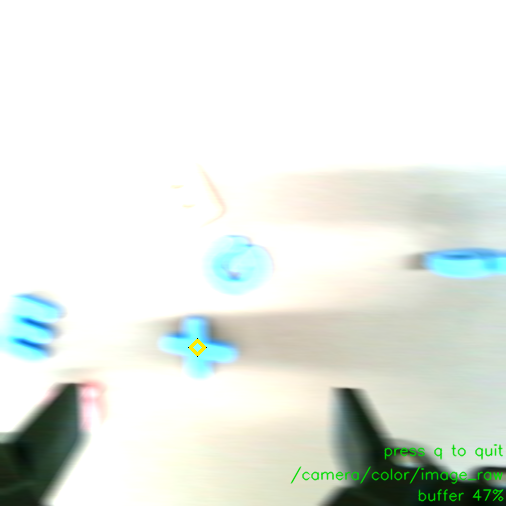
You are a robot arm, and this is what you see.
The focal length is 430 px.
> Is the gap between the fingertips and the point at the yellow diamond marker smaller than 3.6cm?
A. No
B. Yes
A
